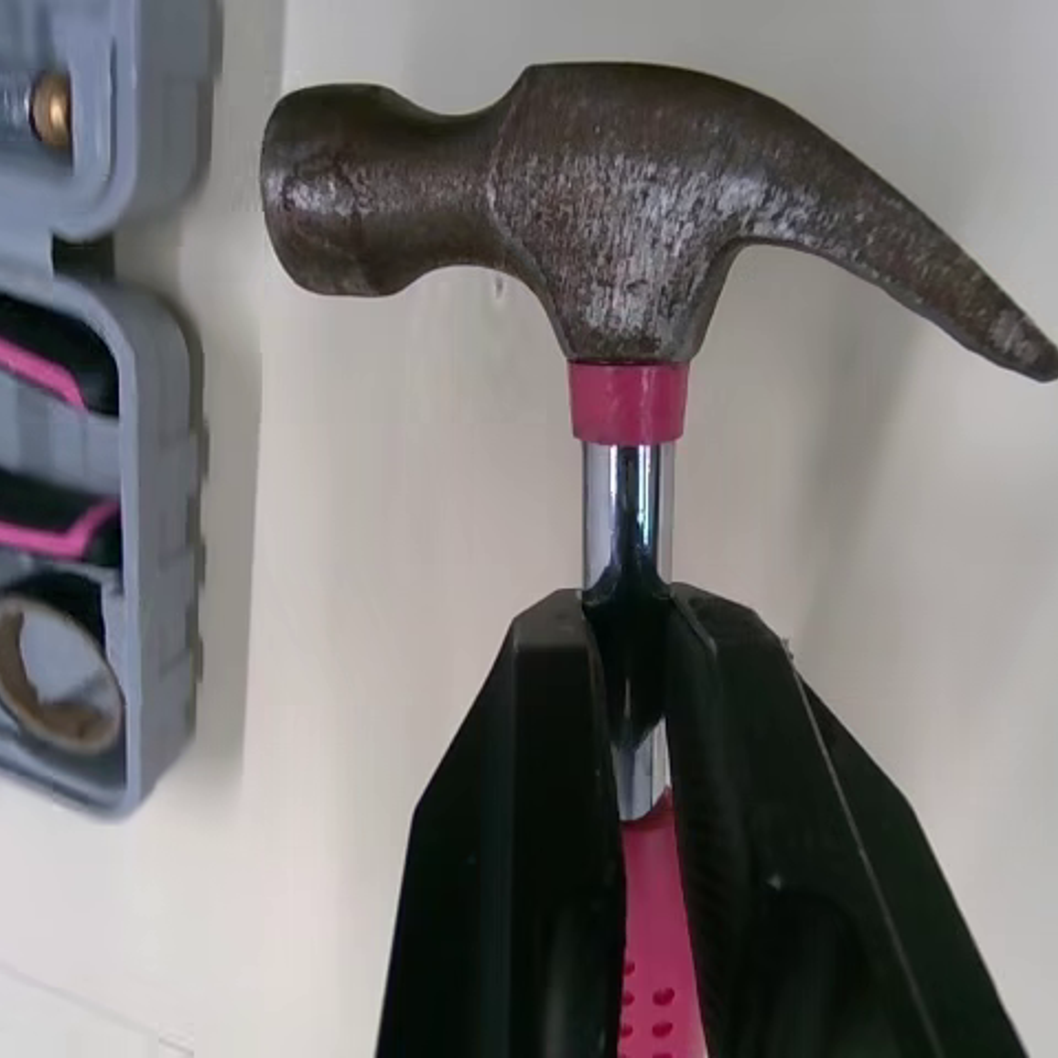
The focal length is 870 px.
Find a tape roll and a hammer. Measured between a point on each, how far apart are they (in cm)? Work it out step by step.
Tape roll: at (78, 721), depth: about 19.3 cm
Hammer: at (613, 186), depth: about 8.4 cm
Gap in the image plane: about 13.5 cm
Depth gap = 19.3 - 8.4 = 10.9 cm
Total distance = sqrt(gap in the image plane^2 + depth gap^2) = sqrt(13.5^2 + 10.9^2) = 17.4 cm
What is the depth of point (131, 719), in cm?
17.4
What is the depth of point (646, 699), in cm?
9.5
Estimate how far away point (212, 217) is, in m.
0.149
